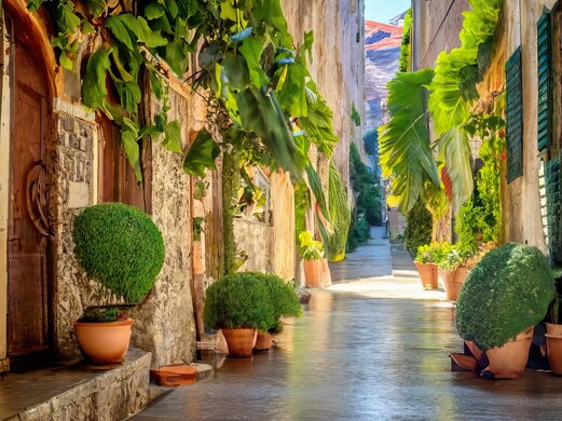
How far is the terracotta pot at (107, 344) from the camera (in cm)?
514.5
